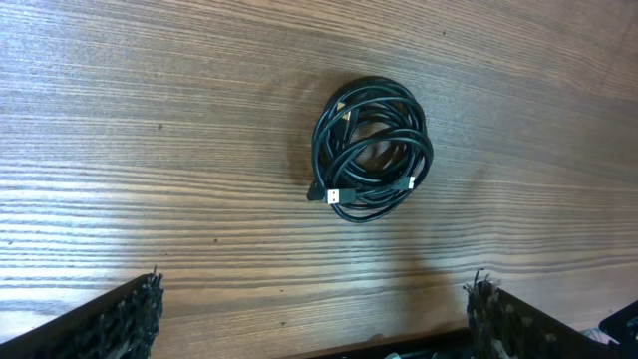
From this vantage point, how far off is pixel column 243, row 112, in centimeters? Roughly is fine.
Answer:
26 centimeters.
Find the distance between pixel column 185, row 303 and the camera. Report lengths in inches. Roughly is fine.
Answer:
12 inches.
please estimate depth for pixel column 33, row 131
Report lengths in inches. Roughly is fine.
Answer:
9 inches.
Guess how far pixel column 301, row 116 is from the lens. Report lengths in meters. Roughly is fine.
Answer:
0.28 meters.
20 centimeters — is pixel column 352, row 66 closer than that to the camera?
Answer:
No.
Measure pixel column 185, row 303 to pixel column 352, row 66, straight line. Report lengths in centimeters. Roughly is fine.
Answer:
27 centimeters.
